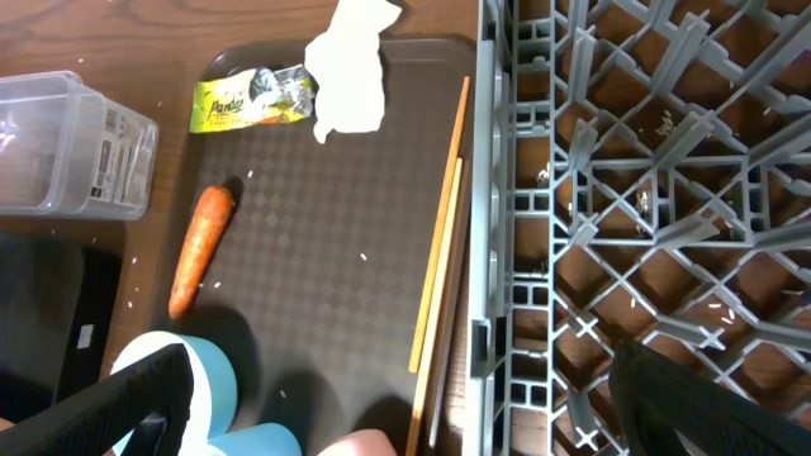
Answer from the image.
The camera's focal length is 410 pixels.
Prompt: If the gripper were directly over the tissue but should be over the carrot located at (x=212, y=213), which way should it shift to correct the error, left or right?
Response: left

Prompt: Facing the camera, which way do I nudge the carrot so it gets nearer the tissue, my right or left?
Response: left

